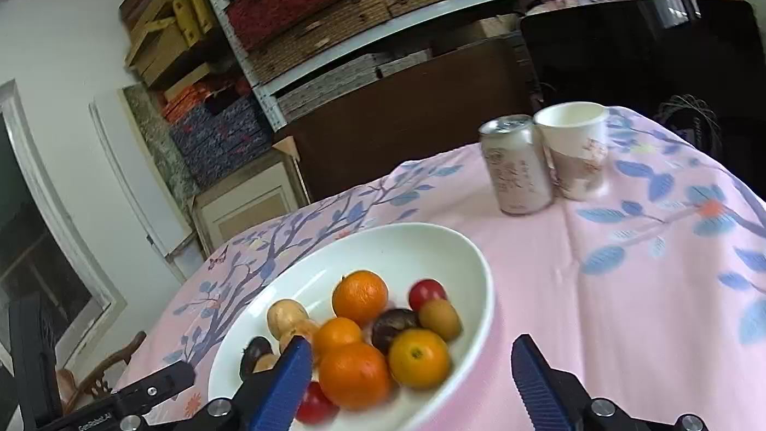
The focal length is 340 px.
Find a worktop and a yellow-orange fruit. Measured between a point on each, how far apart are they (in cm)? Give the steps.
Worktop: at (658, 318), depth ≈ 16.6 cm
Yellow-orange fruit: at (418, 357), depth ≈ 18.5 cm
Difference across the image ≈ 15.0 cm
Depth difference = 18.5 - 16.6 = 1.9 cm
Total distance = √(difference across the image² + depth difference²) = √(15.0² + 1.9²) = 15.1 cm
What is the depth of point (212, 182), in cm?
138.6
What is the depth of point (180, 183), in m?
1.328
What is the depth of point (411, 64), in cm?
100.4
